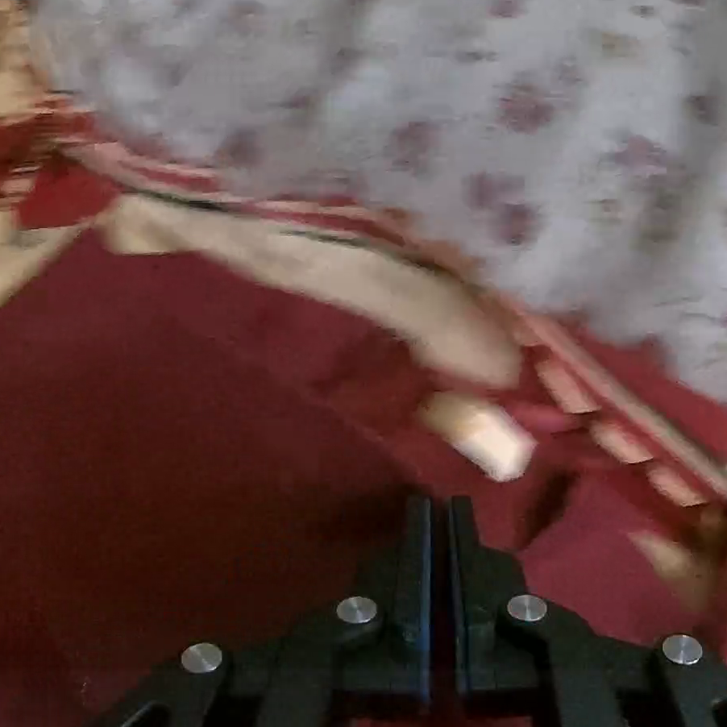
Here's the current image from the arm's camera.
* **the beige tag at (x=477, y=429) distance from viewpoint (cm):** 20
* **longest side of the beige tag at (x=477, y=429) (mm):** 47
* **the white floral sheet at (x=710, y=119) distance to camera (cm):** 18
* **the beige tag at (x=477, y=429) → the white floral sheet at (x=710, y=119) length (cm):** 18
